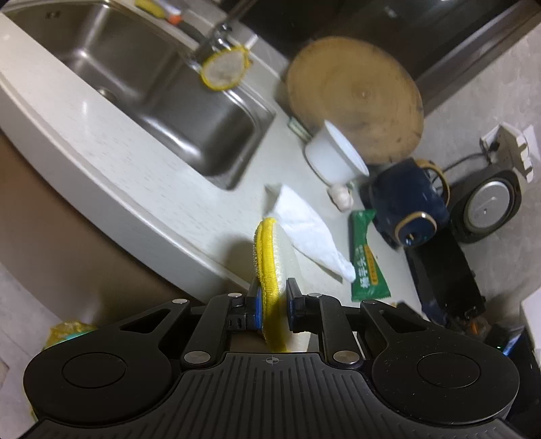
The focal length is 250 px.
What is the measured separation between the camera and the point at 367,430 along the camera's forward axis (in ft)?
0.114

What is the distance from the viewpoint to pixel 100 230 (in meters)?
0.203

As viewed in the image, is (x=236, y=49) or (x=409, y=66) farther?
(x=409, y=66)

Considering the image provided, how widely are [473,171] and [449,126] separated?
0.190 meters

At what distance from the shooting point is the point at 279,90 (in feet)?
2.010

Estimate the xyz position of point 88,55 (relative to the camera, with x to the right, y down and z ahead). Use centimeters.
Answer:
(-51.9, -47.2, 45.6)

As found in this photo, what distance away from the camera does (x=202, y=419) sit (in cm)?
3.9

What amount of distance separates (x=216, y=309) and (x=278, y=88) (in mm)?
652

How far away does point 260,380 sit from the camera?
0.052m

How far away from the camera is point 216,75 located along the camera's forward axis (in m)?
0.478

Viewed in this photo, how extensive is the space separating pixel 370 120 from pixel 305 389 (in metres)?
0.660

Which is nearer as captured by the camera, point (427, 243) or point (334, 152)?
point (334, 152)

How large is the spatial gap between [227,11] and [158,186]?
2.039 feet

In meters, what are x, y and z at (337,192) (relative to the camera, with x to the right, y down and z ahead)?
(0.124, -0.055, 0.467)

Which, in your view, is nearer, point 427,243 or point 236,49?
point 236,49

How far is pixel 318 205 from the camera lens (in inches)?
16.48

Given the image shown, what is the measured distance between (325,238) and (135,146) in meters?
0.230

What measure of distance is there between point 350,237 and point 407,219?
7.74 inches

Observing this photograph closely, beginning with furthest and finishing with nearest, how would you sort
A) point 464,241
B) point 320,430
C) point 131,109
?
1. point 464,241
2. point 131,109
3. point 320,430

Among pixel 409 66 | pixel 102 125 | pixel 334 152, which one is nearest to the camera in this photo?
pixel 102 125

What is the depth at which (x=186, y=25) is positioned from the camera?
491 mm

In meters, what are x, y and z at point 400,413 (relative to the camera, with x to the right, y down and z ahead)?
(0.028, 0.041, 0.037)

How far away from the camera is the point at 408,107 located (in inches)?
22.02
